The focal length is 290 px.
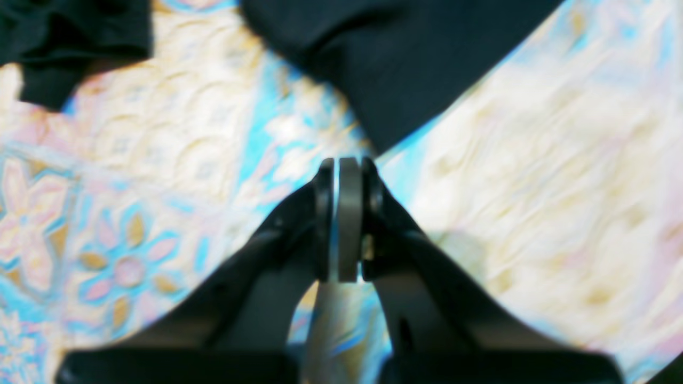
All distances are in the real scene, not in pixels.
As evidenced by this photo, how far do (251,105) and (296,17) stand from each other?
1.86 inches

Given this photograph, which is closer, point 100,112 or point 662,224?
point 662,224

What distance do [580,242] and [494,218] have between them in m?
0.033

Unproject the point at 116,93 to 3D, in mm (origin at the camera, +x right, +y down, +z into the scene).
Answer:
(-130, -57, 162)

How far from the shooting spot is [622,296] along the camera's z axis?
11.0 cm

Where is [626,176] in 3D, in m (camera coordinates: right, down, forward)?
(0.108, -0.007, 0.110)

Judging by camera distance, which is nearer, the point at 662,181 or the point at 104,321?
the point at 662,181

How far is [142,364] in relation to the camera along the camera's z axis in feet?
0.129

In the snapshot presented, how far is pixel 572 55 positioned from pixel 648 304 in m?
0.102

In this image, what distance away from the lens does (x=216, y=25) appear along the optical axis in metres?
0.151

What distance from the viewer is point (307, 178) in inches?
5.38

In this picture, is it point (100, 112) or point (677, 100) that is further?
point (100, 112)

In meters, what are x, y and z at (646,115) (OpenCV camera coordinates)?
(0.115, -0.031, 0.109)

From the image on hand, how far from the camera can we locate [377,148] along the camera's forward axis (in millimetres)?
130

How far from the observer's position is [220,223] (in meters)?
0.144

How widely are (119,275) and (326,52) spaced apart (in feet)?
0.513

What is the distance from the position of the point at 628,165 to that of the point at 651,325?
61 millimetres

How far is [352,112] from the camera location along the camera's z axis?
13.4 centimetres

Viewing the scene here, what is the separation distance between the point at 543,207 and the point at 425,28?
3.59 inches

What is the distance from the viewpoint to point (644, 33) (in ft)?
0.364

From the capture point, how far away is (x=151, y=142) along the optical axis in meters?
0.154
